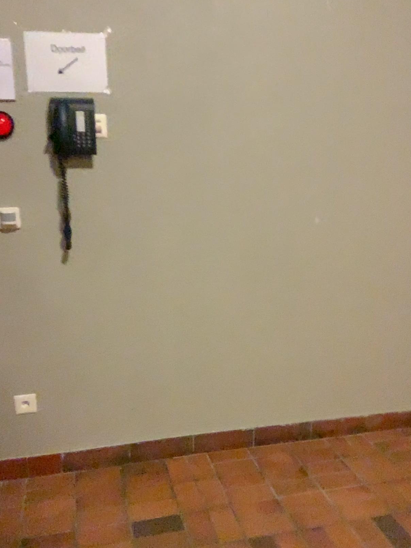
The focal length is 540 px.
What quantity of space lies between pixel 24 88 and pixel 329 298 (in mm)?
1590

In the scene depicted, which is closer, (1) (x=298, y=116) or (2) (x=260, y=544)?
(2) (x=260, y=544)

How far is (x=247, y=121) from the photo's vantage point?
2.27 metres

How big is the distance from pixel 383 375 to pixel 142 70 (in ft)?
6.05

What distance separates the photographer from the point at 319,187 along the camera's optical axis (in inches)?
95.3

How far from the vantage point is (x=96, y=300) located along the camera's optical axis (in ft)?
7.50

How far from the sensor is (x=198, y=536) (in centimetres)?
199

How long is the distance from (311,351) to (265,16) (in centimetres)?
149

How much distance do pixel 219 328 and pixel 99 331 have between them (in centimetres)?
54

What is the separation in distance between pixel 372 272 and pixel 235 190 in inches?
31.7

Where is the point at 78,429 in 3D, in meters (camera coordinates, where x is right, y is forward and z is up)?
(-0.57, 2.39, -0.69)

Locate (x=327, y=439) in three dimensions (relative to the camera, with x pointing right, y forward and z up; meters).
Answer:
(0.60, 2.65, -0.81)

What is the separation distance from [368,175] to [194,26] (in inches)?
39.1

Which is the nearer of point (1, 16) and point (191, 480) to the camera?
point (1, 16)

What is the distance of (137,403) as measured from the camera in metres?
2.44

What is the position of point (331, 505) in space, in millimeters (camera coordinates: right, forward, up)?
(511, 2169, -935)

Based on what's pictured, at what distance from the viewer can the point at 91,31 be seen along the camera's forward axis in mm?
2044

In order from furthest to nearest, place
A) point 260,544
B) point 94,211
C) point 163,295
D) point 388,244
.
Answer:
point 388,244, point 163,295, point 94,211, point 260,544

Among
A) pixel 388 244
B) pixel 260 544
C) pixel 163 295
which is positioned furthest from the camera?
pixel 388 244

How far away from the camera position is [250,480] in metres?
2.33

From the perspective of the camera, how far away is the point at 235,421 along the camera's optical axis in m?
2.59

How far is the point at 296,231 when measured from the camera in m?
2.44

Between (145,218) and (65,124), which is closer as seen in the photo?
(65,124)
